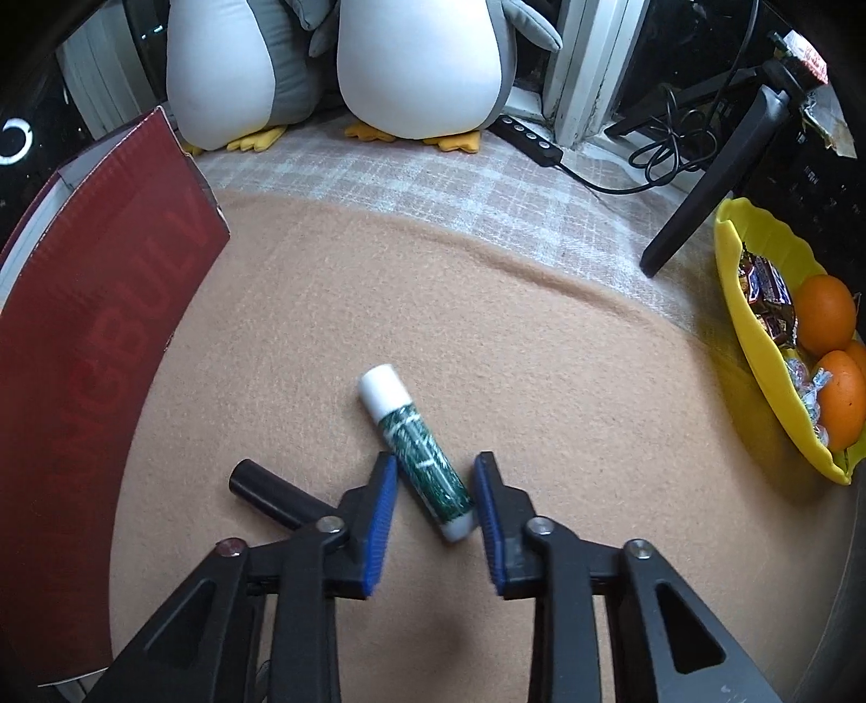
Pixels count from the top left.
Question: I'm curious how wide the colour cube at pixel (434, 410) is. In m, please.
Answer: I can't answer that: there isn't a colour cube in the photo.

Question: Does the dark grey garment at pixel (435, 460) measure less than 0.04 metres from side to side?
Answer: I can't find the dark grey garment in this picture.

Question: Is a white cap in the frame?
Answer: Yes.

